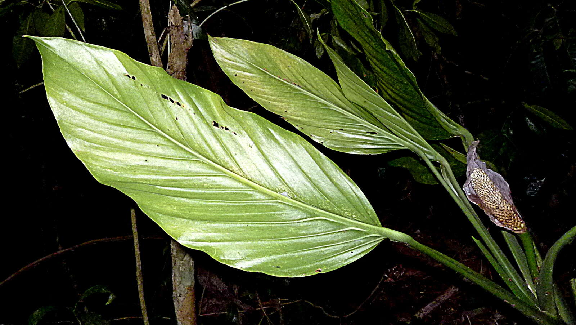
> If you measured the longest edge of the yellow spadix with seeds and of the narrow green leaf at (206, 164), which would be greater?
the narrow green leaf
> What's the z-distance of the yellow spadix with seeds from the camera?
505 millimeters
